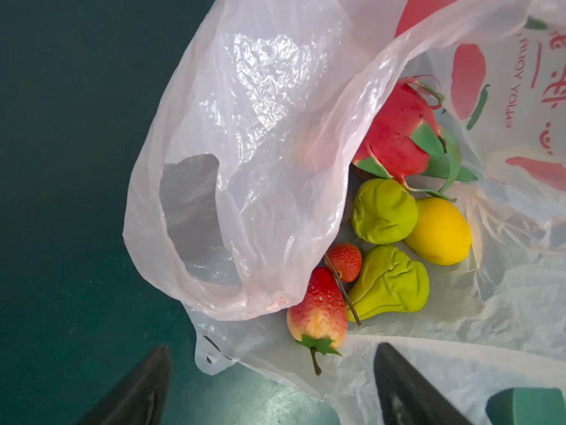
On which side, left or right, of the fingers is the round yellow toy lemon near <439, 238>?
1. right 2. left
1
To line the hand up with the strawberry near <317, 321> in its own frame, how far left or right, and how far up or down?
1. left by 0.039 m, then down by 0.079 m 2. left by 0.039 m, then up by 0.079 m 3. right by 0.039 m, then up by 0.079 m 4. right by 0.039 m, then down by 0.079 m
4
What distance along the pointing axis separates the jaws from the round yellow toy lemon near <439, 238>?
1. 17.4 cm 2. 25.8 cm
1
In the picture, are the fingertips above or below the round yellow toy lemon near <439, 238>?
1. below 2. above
1
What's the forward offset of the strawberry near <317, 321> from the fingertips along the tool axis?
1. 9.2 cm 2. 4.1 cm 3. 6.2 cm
1
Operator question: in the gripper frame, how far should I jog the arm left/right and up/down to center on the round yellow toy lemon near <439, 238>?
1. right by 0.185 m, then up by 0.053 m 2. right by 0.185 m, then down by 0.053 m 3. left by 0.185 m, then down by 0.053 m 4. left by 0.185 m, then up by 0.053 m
2
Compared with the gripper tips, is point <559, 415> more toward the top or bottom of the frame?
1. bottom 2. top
1
